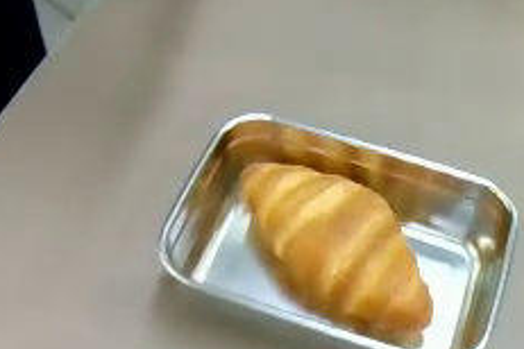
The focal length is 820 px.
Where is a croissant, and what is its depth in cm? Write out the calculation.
Location: (330, 232)
Edge pixels: (286, 163), (393, 337)
Size in pixels = √((393 - 286)² + (337 - 163)²) = 204 px
Physical size ≈ 12.3 cm
Distance from the camera = focal length × physical size / size in pixels = 820 × 12.3 / 204 = 49.4 cm
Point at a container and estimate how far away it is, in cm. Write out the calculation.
Location: (459, 220)
Edge pixels: (182, 192), (500, 298)
Size in pixels = √((500 - 182)² + (298 - 192)²) = 335 px
Physical size ≈ 19.4 cm
Distance from the camera = focal length × physical size / size in pixels = 820 × 19.4 / 335 = 47.5 cm
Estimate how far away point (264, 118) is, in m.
0.489
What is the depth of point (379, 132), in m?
0.566
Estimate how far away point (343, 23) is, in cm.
62.6
